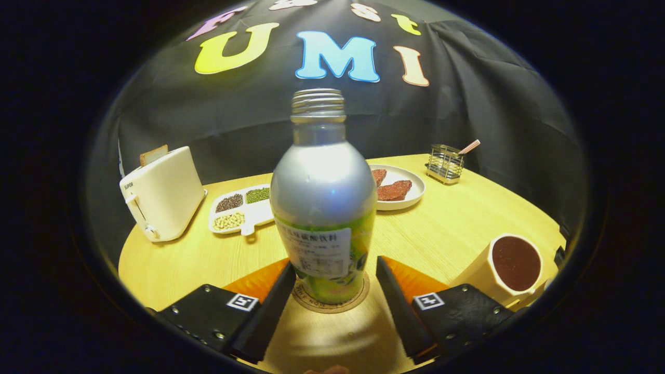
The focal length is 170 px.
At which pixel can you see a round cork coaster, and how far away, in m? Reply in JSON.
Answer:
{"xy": [332, 304], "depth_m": 0.126}

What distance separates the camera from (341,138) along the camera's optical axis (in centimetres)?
8.4

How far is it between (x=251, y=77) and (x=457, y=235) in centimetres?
68.9

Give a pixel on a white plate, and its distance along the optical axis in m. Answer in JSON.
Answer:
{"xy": [417, 188], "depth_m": 0.337}

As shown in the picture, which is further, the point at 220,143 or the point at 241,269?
the point at 220,143

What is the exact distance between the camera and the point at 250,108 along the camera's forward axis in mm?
408

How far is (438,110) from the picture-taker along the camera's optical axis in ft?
2.227

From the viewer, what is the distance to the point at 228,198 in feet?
1.048

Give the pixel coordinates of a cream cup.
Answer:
(506,270)

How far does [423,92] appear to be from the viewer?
60.7cm

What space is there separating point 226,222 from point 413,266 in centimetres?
29.2

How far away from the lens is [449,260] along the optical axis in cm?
17.4

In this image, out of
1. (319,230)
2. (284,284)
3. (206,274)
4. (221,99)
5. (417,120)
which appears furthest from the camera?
(417,120)

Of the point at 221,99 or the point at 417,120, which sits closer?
the point at 221,99

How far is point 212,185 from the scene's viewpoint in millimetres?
406

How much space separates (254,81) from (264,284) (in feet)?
1.913

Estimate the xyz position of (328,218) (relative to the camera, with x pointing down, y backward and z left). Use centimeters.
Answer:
(1.3, -7.6, 0.5)

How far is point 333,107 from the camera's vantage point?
0.073 metres

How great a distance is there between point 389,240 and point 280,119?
0.488 metres

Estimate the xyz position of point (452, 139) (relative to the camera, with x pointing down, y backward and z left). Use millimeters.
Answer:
(-362, -780, -666)

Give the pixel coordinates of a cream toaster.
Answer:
(163, 194)

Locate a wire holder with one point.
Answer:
[445, 163]

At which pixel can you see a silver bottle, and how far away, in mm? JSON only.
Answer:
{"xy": [323, 202], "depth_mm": 74}
